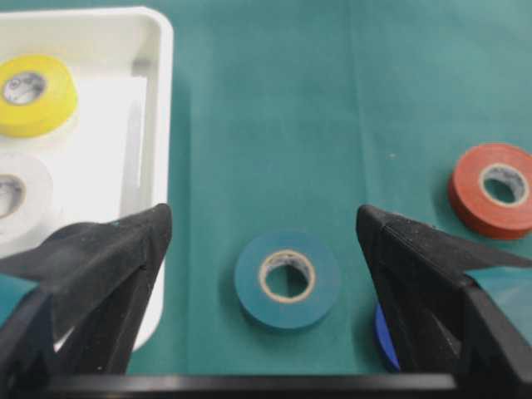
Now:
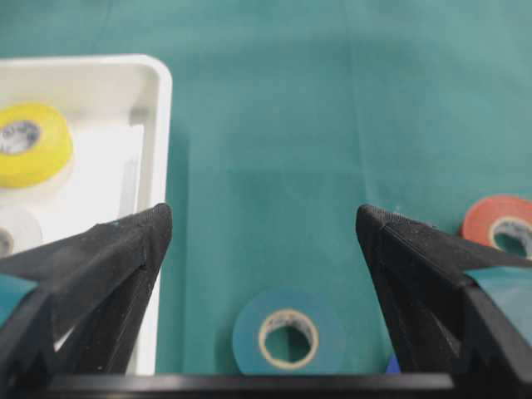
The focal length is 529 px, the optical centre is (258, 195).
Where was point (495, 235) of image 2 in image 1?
[485, 181]
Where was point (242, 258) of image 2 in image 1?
[243, 203]
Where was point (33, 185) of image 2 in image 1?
[40, 135]
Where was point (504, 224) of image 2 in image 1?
[494, 170]
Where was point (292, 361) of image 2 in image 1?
[290, 295]
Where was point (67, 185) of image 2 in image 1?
[73, 135]
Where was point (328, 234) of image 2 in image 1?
[325, 181]
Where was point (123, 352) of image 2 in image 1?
on the gripper
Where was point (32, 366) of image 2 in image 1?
on the gripper
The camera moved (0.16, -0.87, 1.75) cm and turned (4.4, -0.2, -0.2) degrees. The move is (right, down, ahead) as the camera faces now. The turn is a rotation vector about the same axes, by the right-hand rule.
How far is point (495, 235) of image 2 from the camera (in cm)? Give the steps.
Same point in image 1: (485, 181)
Lens distortion: small
Without the rotation = (485, 181) rotated by (-4.4, 0.2, 0.2) degrees = (487, 222)
Disparity in y = 222 − 235 = -13 px
Pixels from centre = 222 − 195 = 27 px
Depth = (focal length × move down − pixels from centre × move ahead) / disparity = (529 × (-0.87) − 27 × 1.75) / (-13) = (-460.23 − 47.25) / (-13) = -507.48 / (-13) = 39.0 cm
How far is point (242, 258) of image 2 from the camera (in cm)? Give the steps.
Same point in image 1: (243, 203)
Lens distortion: small
Without the rotation = (243, 203) rotated by (-4.4, 0.2, 0.2) degrees = (245, 244)
Disparity in y = 244 − 258 = -14 px
Pixels from centre = 244 − 195 = 49 px
Depth = (focal length × move down − pixels from centre × move ahead) / disparity = (529 × (-0.87) − 49 × 1.75) / (-14) = (-460.23 − 85.75) / (-14) = -545.98 / (-14) = 39.0 cm
